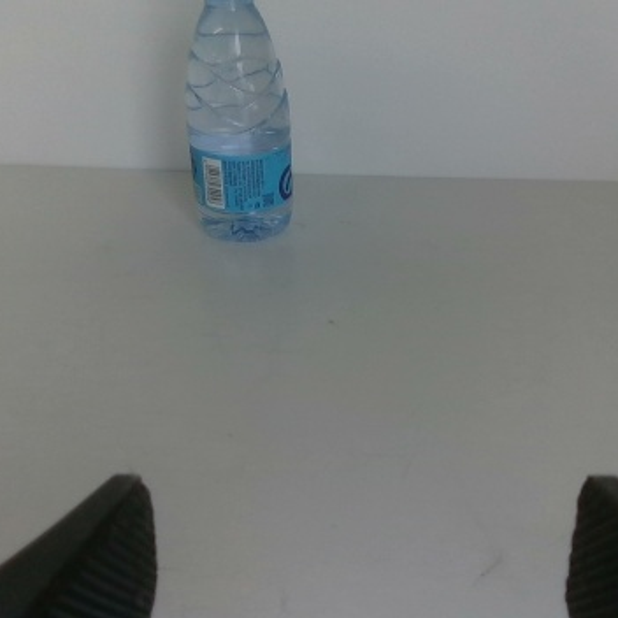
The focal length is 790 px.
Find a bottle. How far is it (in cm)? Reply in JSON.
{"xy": [237, 99], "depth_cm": 48.7}
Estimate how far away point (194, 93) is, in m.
0.496
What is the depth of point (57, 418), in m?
0.375
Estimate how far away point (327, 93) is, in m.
0.606
